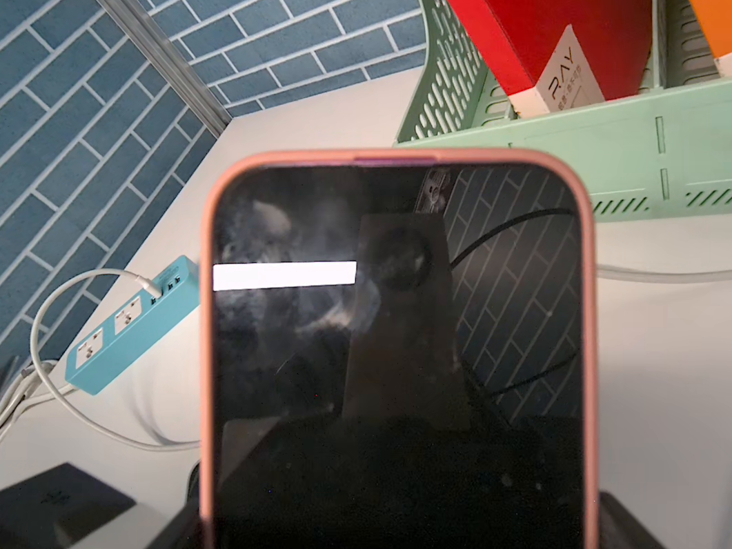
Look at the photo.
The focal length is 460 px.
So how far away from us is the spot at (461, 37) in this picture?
about 41.6 cm
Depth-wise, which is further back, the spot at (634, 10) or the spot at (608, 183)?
the spot at (634, 10)
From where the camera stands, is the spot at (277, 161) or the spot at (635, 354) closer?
the spot at (277, 161)
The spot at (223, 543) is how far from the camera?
about 8.5 cm
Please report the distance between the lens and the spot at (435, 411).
about 8.1 cm
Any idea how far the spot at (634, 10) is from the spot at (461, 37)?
about 14.1 cm
